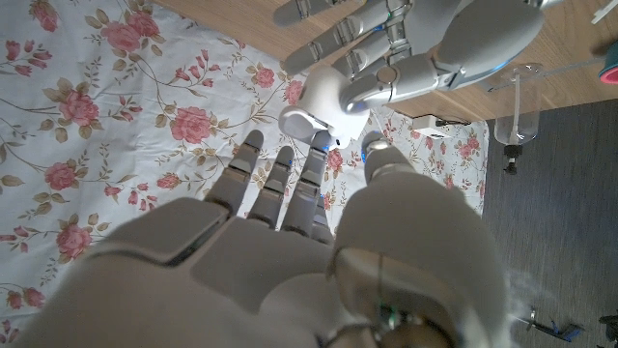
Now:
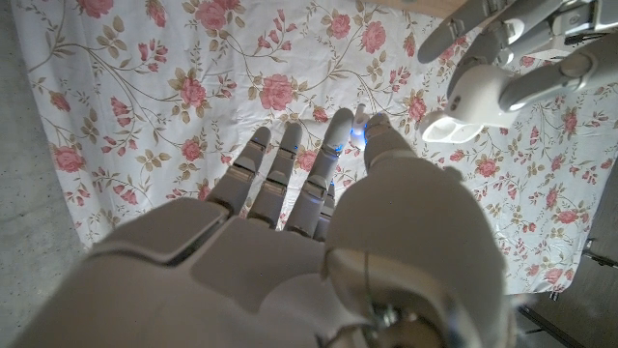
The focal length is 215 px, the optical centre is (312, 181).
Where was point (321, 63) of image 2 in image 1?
[244, 105]
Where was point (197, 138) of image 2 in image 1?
[74, 162]
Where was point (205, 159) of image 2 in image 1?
[80, 188]
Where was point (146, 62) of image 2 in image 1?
[13, 62]
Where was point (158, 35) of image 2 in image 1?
[42, 38]
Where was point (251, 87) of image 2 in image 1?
[161, 114]
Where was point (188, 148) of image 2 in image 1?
[57, 173]
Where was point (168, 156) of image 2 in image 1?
[19, 181]
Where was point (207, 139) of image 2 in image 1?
[88, 165]
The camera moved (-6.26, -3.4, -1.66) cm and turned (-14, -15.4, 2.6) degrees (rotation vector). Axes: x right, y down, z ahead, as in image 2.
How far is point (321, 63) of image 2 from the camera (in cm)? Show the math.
Match in image 1: (244, 105)
Lens distortion: small, but non-square pixels can throw off triangulation
Estimated depth ≈ 53.1 cm
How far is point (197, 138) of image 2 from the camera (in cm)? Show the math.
Match in image 1: (74, 162)
Lens distortion: small
With the camera's turn undone = (74, 162) rotated by (14, 15.4, -2.6) degrees = (167, 125)
Disparity in x = 167 - 197 = -30 px
Pixels from centre = 167 - 312 = -145 px
Depth = (focal length · move right - pixels from centre · move ahead) / disparity = (215 · (-6.26) - (-145) · (-1.66)) / (-30) = (-1345.9 - 240.7) / (-30) = -1586.6 / (-30) = 52.9 cm
